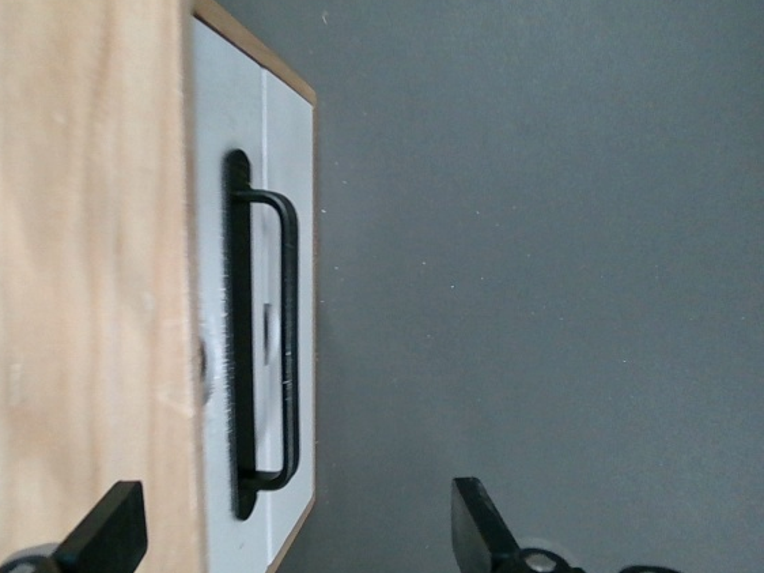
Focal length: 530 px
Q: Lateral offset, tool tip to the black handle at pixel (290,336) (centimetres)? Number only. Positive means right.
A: -1.3
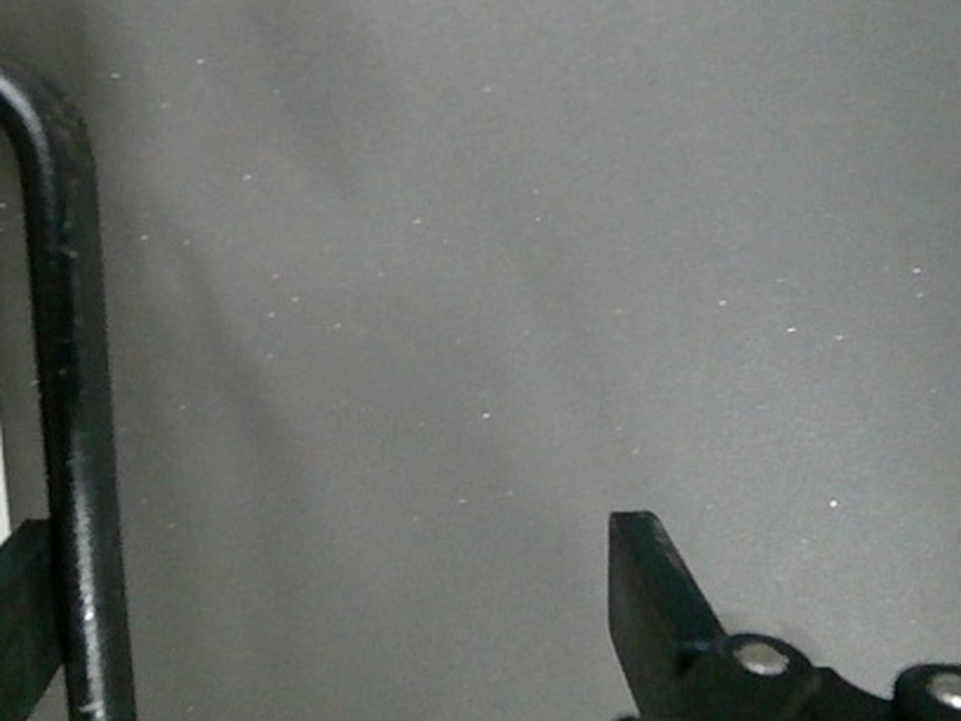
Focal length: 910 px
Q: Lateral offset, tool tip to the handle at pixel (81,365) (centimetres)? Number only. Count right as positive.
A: -3.5
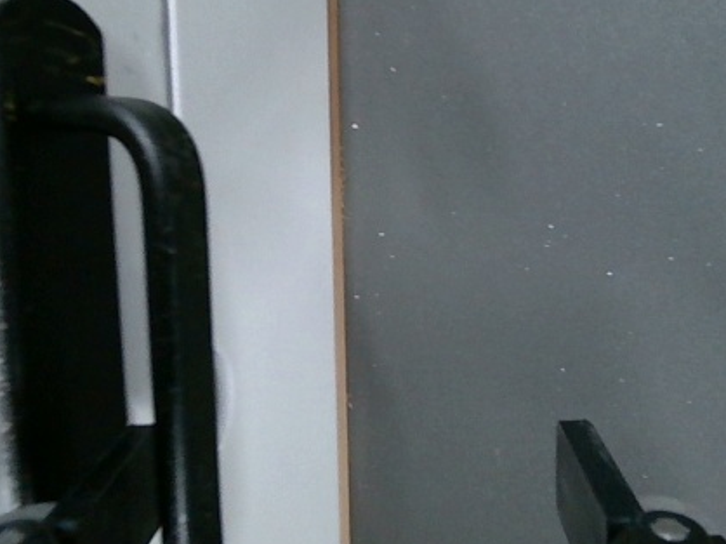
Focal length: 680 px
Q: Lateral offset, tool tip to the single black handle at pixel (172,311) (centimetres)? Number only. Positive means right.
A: -3.4
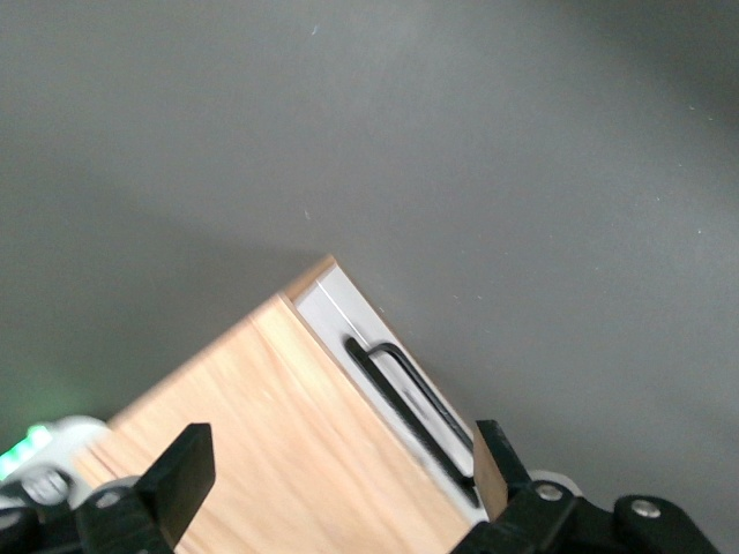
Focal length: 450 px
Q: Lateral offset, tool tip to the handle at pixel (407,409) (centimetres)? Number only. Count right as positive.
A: 4.0
